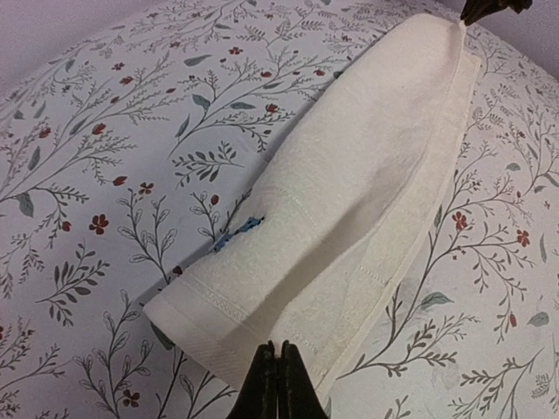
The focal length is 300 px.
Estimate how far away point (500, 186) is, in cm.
22.6
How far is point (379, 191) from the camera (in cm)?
21.5
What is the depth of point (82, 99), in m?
0.266
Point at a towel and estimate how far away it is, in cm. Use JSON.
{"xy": [327, 236], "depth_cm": 18.7}
